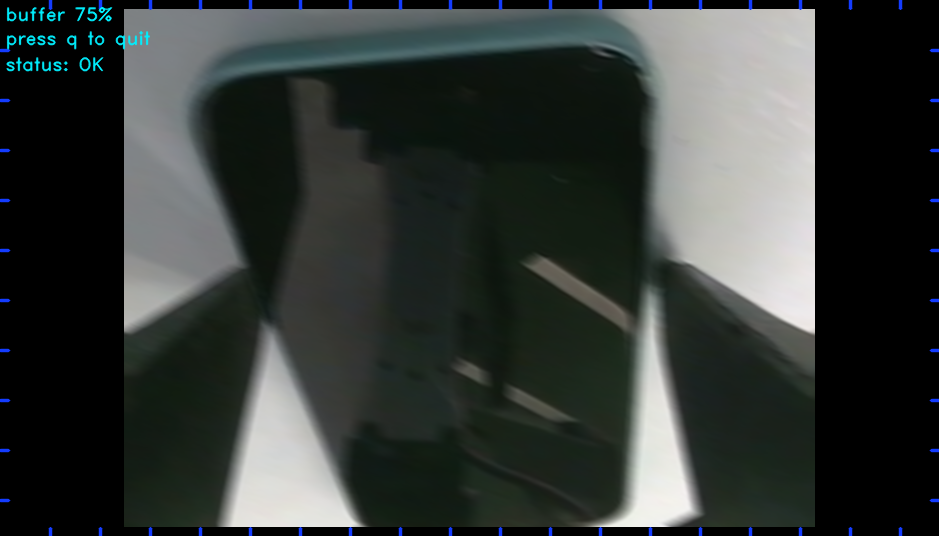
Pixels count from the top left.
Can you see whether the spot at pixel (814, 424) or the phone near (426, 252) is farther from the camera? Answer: The phone near (426, 252).
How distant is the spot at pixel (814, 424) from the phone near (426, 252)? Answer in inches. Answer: 2.8 inches.
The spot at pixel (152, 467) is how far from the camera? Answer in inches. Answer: 4.0 inches.
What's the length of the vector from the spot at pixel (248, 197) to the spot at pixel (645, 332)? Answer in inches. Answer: 3.4 inches.
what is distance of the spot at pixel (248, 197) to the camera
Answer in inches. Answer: 5.0 inches.
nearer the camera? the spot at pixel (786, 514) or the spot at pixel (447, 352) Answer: The spot at pixel (786, 514).
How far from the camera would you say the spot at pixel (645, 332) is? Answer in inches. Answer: 6.5 inches.
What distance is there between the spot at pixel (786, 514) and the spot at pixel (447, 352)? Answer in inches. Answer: 3.0 inches.
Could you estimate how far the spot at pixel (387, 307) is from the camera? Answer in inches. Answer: 5.8 inches.
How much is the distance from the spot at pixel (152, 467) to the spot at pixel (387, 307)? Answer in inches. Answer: 2.2 inches.
